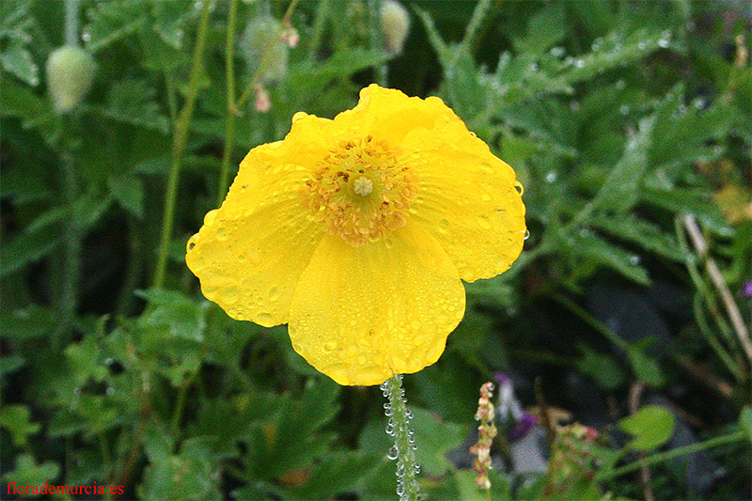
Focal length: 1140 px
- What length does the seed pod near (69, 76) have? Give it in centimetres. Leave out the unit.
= 1.5
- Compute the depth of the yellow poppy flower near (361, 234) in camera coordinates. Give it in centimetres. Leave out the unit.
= 20.4
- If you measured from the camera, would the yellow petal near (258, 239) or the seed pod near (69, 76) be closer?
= yellow petal
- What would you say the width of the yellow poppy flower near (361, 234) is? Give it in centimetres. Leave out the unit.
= 5.7
